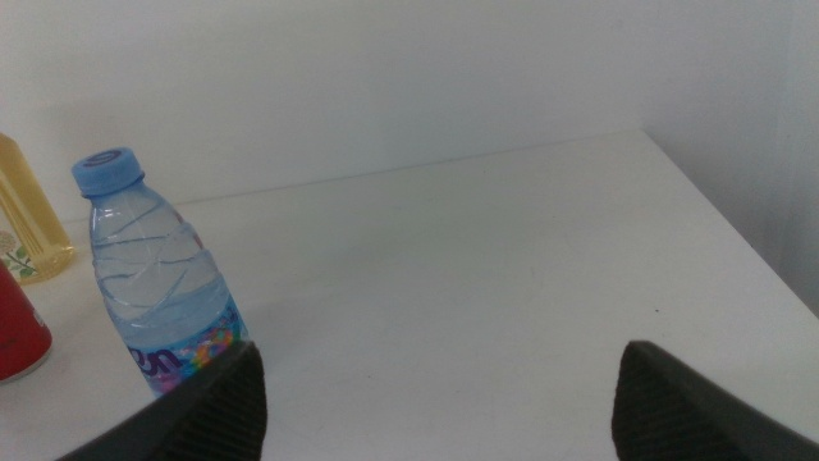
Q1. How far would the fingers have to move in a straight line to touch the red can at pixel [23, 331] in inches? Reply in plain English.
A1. Straight-line range from the fingertips to the red can at pixel [23, 331]: 16.8 in.

